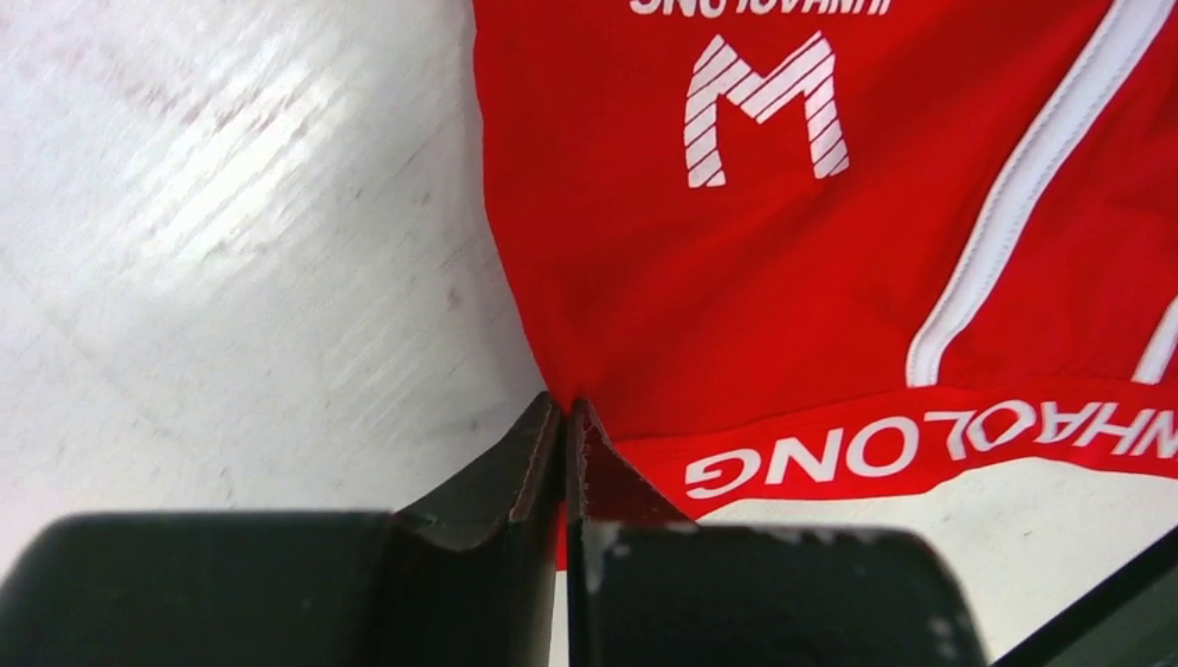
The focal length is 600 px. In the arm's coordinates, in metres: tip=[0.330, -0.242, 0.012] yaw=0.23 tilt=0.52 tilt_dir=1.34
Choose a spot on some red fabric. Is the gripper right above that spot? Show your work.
Red fabric: pixel (725, 305)
Where the gripper would land: (564, 409)
Error right in the picture ≈ 0.040 m
Error up in the picture ≈ 0.025 m
Picture right, in the arm's axes = (cos(yaw), sin(yaw)) = (cos(0.23), sin(0.23)) = (0.974, 0.228)
Picture up, in the arm's axes = (-sin(yaw), cos(yaw)) = (-0.228, 0.974)
Move = error right · picture right + error up · picture up = 0.040 · (0.974, 0.228) + 0.025 · (-0.228, 0.974) = (0.033, 0.033) m
Target = tip + move = (0.330, -0.242) + (0.033, 0.033) = (0.363, -0.209) m
Distance to move = √(0.033² + 0.033²) = 0.047 m
Lined up (within 0.02 m)? 0.047 ≥ 0.02, so no
